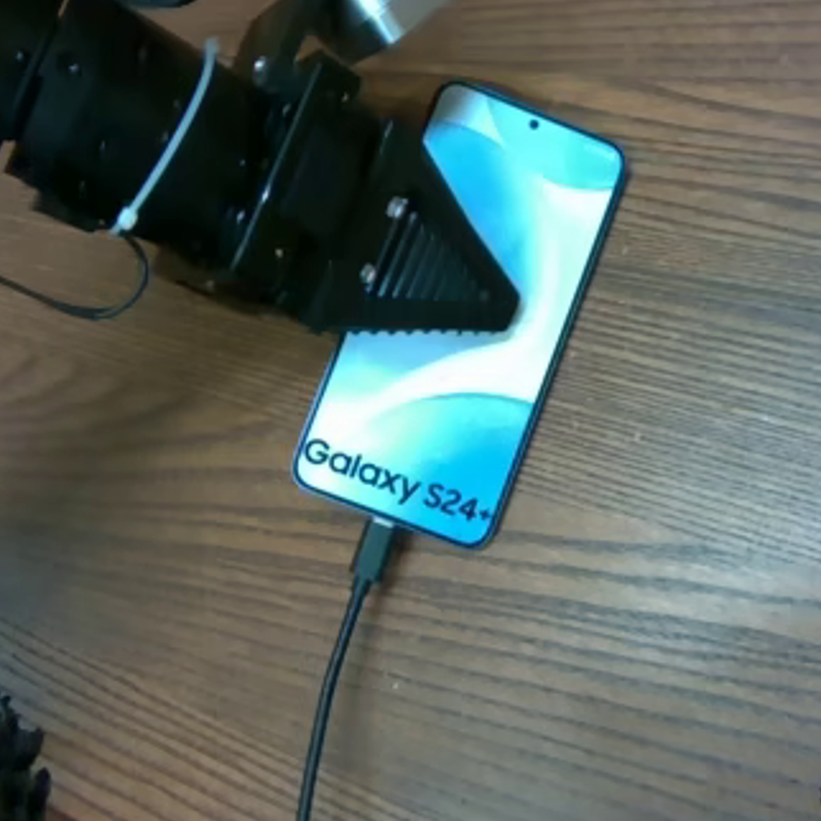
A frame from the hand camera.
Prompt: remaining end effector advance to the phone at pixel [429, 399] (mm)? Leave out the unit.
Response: 215

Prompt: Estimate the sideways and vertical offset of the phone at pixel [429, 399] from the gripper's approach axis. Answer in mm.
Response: left by 11, down by 39

